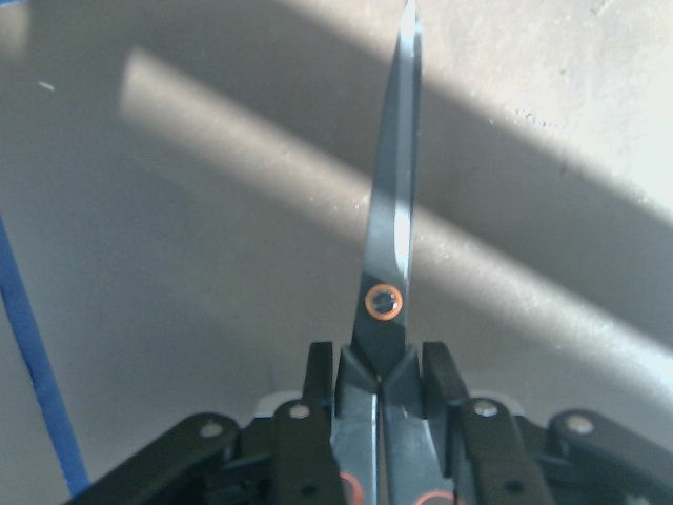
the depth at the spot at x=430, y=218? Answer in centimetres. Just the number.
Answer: 15.8
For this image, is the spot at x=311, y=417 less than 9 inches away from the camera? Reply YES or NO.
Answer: YES
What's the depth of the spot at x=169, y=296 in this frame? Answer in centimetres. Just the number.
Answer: 17.0
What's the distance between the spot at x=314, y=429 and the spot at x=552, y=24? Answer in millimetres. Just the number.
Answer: 130
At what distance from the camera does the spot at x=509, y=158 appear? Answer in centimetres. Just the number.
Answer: 15.3
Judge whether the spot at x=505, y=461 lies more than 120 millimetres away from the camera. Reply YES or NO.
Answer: NO
